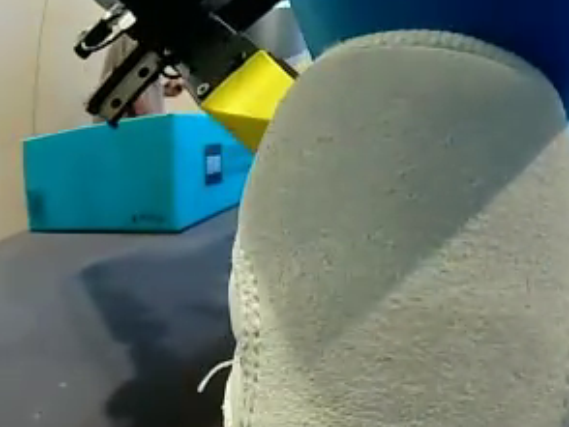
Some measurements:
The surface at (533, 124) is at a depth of 0.056 m.
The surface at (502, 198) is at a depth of 0.056 m.
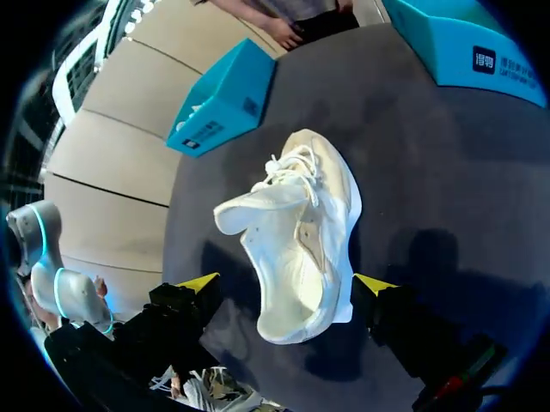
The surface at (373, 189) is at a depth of 0.227 m.
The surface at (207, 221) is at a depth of 0.465 m.
